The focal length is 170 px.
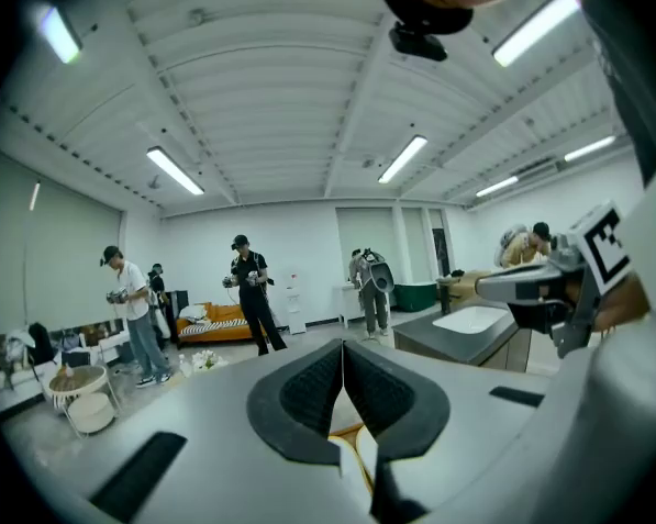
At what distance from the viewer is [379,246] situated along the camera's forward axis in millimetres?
3803

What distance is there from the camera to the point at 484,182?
272.5 cm

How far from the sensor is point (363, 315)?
10.026 ft

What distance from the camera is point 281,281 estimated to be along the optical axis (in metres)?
3.261

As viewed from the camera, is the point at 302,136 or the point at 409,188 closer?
the point at 302,136

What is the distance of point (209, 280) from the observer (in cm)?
301.4

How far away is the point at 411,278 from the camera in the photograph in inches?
148.91

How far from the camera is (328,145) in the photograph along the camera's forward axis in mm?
2087

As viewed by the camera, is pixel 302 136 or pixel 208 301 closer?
pixel 302 136

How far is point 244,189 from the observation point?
2964mm

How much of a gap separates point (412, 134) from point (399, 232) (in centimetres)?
234.8

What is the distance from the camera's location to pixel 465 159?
2267 millimetres

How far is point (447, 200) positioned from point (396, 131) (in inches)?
124.32

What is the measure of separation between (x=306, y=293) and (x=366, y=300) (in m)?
1.404

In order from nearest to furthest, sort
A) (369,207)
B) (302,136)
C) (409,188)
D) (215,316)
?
(302,136), (215,316), (409,188), (369,207)

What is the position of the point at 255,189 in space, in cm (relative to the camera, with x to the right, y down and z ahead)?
(-146.4, -144.8, 306.1)

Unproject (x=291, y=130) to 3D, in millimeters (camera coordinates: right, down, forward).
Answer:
(-470, -1628, 1728)

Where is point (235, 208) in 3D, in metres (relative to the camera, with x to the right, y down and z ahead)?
(-1.972, -1.140, 3.235)

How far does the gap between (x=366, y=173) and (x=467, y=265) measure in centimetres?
409.5

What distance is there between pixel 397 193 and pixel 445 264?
2519mm

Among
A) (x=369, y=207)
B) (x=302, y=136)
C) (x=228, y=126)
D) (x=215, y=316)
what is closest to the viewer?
(x=228, y=126)

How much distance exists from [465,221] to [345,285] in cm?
450.8

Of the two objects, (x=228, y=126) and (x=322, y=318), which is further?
(x=322, y=318)
